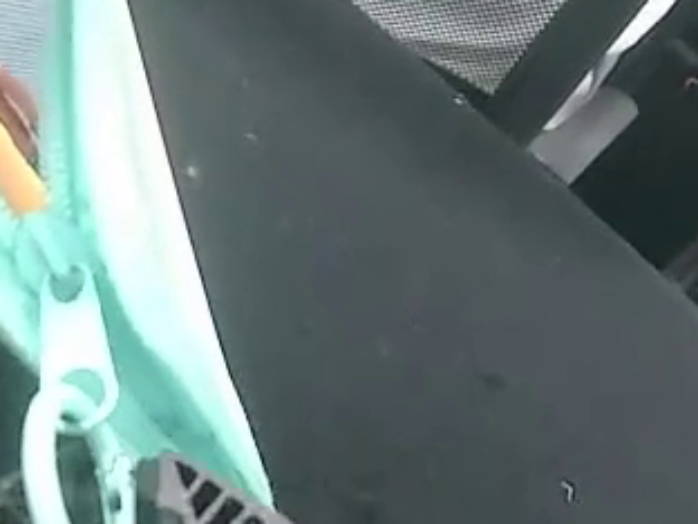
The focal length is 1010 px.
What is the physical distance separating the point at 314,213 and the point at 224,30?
0.12m

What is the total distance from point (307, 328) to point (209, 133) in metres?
0.10

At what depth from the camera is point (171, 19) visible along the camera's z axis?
0.47 metres

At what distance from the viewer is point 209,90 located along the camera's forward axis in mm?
444

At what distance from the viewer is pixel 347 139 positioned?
468 millimetres

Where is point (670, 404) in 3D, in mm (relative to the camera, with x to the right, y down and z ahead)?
(132, 60, 448)

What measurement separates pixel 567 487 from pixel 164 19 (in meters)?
0.27

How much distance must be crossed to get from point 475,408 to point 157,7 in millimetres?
233

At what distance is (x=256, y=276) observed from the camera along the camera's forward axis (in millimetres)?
380

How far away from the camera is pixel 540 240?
48.4 cm

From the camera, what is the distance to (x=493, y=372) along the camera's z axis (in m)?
0.41

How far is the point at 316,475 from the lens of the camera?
33.1 centimetres

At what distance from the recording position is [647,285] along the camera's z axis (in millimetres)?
499

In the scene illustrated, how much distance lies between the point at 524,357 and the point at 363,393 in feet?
0.28

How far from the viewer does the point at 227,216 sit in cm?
39.4

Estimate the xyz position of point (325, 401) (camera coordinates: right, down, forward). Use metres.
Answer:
(-0.008, 0.049, 0.354)

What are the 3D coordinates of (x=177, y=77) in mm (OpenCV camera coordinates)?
(-74, -81, 440)

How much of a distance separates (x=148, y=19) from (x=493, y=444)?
24.1cm
